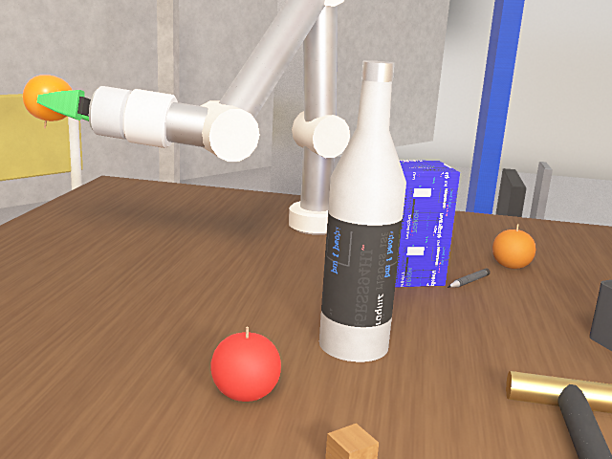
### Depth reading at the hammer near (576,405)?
23.2 inches.

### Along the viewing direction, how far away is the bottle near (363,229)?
25.3 inches.

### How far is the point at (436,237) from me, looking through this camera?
34.2 inches.

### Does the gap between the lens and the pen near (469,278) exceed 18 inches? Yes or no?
Yes.

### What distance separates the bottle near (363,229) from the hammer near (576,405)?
9.7 inches.

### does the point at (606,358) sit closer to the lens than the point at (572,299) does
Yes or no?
Yes.

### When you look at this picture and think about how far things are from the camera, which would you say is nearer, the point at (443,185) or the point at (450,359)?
The point at (450,359).

